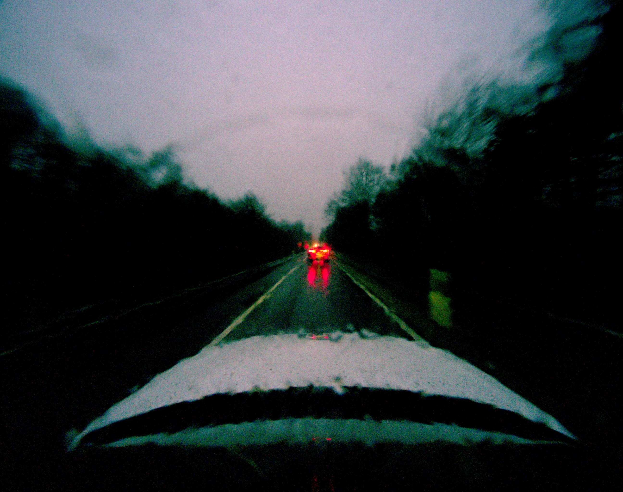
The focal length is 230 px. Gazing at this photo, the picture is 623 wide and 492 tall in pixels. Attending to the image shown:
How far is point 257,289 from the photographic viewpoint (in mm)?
8556

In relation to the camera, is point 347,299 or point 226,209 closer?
point 347,299

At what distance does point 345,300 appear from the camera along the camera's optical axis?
6613mm

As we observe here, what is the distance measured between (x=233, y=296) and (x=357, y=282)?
194 inches

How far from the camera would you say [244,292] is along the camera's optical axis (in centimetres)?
794

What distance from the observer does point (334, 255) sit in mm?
20162

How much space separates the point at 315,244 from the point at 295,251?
34.6 meters

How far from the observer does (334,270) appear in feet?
65.3

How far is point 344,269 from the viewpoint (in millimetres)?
14643

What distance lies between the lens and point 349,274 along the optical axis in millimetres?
12396

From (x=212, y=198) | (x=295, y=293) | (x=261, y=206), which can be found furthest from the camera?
(x=261, y=206)

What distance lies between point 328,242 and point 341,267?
4.51 m

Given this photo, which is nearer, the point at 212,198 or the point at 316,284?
the point at 316,284

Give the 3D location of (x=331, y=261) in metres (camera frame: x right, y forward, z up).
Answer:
(1.35, 20.10, -1.47)

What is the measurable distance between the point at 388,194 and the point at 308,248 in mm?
11828

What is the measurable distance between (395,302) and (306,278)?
14059mm

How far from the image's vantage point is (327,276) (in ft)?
65.3

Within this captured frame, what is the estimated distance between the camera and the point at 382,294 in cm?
740

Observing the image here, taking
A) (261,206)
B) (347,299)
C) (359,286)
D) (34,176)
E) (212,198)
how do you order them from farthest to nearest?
(261,206) → (212,198) → (34,176) → (359,286) → (347,299)

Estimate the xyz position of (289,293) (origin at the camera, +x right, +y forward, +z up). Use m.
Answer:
(-0.85, 7.48, -1.55)

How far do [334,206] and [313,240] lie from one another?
73.8 ft

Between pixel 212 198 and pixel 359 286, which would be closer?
pixel 359 286

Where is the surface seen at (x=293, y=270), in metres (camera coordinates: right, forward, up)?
(-1.48, 15.14, -1.64)
